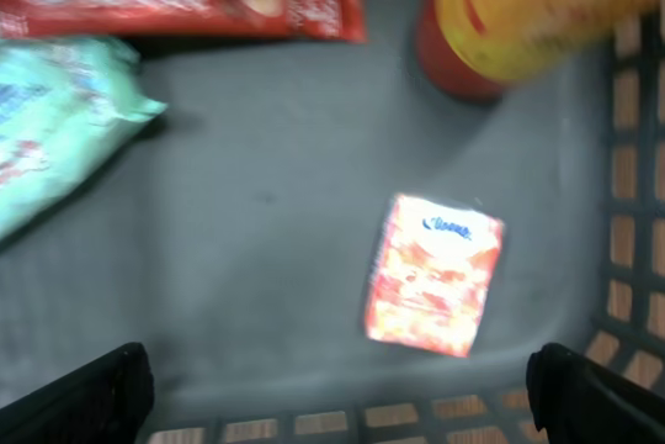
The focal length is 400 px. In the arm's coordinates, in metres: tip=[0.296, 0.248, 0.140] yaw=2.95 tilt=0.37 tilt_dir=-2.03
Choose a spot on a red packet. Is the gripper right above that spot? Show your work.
Red packet: pixel (439, 252)
Going straight down, the gripper lands at: (321, 262)
Gap right in the image ~ 0.055 m
Gap up in the image ~ 0.010 m
Image right, in the arm's axes = (cos(yaw), sin(yaw)) = (cos(2.95), sin(2.95)) = (-0.982, 0.190)
Image up, in the arm's axes = (-sin(yaw), cos(yaw)) = (-0.190, -0.982)
Move = gap right * image right + gap up * image up = 0.055 * (-0.982, 0.190) + 0.010 * (-0.190, -0.982) = (-0.056, 0.001) m
New position = tip + move = (0.296, 0.248) + (-0.056, 0.001) = (0.240, 0.249) m
Length of the move = sqrt((-0.056)**2 + 0.001**2) = 0.056 m
Lined up (within 0.02 m)? 0.056 >= 0.02, so no
